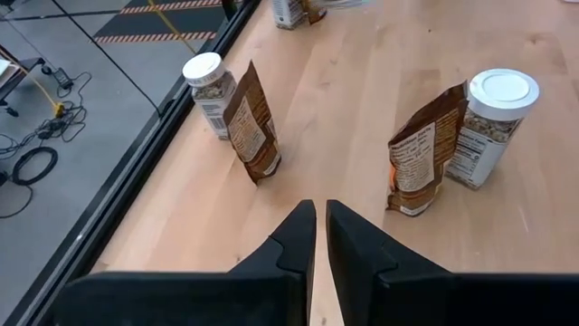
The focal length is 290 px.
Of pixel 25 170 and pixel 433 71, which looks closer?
pixel 433 71

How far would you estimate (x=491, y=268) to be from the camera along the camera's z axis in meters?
0.24

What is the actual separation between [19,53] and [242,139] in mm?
3659

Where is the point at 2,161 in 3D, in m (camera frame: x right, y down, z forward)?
(-1.932, -0.030, 1.937)

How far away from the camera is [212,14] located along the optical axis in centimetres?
256.0

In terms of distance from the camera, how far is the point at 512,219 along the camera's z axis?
0.26m

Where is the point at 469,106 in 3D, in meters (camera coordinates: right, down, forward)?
(0.136, -0.046, 0.223)

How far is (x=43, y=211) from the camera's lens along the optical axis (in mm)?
1587

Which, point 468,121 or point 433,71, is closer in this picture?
point 468,121

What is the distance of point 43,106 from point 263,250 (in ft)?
9.63

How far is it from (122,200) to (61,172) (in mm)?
1825

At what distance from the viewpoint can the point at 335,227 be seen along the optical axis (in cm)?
8.9

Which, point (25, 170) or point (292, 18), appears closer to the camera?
point (292, 18)

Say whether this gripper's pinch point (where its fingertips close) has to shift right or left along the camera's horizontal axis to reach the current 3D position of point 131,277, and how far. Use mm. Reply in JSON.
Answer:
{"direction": "left", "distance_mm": 29}

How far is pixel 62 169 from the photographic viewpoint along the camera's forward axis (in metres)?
1.76

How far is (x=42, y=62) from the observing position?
2.52 m

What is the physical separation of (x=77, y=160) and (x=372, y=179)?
203.2 cm

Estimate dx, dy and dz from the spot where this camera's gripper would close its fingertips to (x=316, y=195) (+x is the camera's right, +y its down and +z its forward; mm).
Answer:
(16, 12, 208)

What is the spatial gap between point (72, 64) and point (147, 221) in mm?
2987

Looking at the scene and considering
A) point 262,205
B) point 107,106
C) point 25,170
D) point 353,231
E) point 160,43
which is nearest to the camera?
point 353,231

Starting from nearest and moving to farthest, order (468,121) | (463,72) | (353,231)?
(353,231), (468,121), (463,72)

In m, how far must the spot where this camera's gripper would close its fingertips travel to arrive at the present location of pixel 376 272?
0.05

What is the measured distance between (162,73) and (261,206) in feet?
7.15

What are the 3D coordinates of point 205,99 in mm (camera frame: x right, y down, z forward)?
(-99, -77, 335)

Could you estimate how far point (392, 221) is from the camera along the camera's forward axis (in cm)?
28.2

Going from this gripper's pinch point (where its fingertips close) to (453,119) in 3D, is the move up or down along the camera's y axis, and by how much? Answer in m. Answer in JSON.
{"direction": "up", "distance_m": 0.054}

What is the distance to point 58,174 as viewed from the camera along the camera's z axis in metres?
1.74
